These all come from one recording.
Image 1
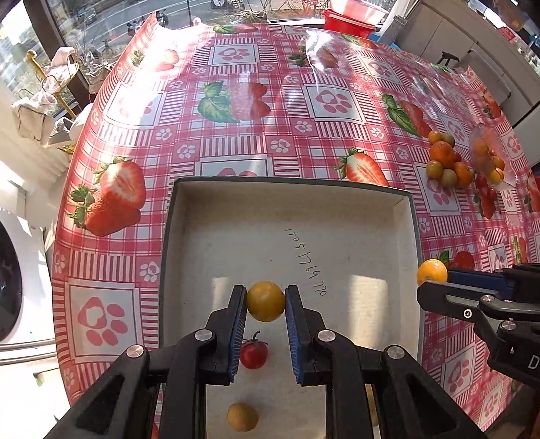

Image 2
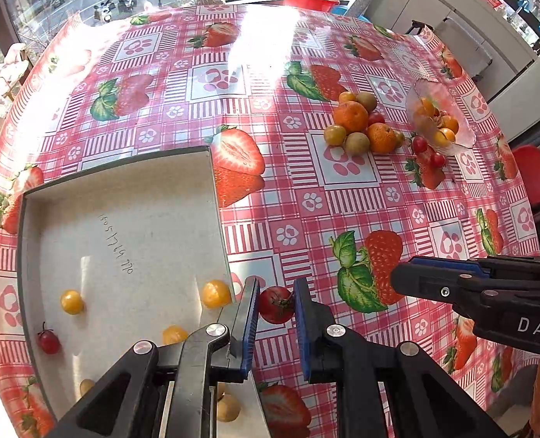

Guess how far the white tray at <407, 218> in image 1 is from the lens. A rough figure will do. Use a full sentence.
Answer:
The range from the camera to the white tray at <407, 218> in image 1 is 18 cm.
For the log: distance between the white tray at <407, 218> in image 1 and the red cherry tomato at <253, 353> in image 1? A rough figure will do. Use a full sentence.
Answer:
A straight line from the white tray at <407, 218> in image 1 to the red cherry tomato at <253, 353> in image 1 would be 18 cm long.
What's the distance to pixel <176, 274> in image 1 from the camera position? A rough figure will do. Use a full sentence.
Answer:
The estimated depth of pixel <176, 274> in image 1 from the camera is 17 cm.
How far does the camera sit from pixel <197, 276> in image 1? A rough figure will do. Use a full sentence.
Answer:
The camera sees pixel <197, 276> in image 1 at a depth of 18 cm.
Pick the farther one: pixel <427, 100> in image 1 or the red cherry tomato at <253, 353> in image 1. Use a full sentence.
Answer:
Of pixel <427, 100> in image 1 and the red cherry tomato at <253, 353> in image 1, the one with the larger depth is pixel <427, 100> in image 1.
